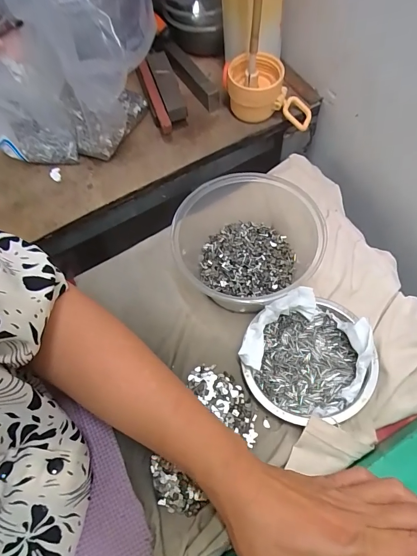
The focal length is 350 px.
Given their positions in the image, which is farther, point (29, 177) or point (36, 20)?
point (29, 177)

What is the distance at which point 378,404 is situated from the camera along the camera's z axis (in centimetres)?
30.6

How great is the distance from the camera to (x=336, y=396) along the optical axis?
0.312m

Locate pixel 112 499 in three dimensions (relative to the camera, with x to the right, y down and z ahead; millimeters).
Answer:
(-85, 197, 293)

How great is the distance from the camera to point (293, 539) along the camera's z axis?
7.14 inches

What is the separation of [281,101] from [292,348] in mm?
305

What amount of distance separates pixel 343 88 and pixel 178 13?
0.734 ft

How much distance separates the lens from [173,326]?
358 millimetres

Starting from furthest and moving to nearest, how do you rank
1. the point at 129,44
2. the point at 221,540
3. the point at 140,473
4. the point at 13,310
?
the point at 129,44 > the point at 140,473 > the point at 221,540 > the point at 13,310

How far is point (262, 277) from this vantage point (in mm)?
364

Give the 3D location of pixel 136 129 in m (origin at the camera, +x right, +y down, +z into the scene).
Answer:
(-0.090, -0.185, 0.458)

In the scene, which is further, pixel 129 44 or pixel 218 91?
pixel 218 91

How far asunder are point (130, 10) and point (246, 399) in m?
0.401

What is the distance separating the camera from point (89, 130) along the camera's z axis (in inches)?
16.47

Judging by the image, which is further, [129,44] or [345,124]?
[345,124]

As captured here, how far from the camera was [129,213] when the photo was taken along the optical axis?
46.8 cm

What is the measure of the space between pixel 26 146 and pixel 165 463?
0.391 metres

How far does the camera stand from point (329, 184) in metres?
0.450

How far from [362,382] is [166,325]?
198mm

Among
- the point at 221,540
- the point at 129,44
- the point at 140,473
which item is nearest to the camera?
the point at 221,540

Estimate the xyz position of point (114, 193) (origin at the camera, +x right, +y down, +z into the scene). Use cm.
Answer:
(-10.9, -9.7, 41.7)

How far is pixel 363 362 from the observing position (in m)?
0.307

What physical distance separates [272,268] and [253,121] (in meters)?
0.204
